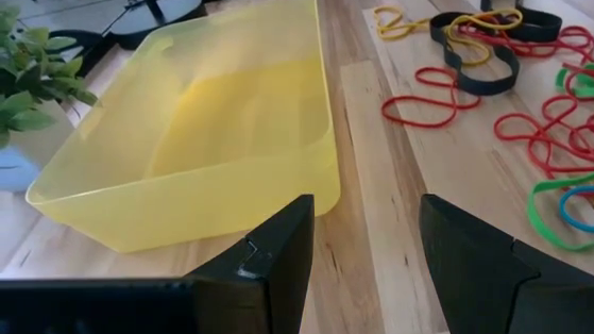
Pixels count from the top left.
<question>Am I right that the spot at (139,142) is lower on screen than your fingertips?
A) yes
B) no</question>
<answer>B</answer>
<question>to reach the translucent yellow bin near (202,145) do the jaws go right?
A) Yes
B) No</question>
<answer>B</answer>
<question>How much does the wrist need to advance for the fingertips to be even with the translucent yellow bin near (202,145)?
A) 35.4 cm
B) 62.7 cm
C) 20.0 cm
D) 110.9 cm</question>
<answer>C</answer>
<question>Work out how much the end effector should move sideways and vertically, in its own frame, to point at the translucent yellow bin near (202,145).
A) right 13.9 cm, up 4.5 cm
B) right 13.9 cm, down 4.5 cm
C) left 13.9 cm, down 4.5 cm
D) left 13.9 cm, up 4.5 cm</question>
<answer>C</answer>
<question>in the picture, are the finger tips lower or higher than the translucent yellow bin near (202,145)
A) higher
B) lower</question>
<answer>B</answer>
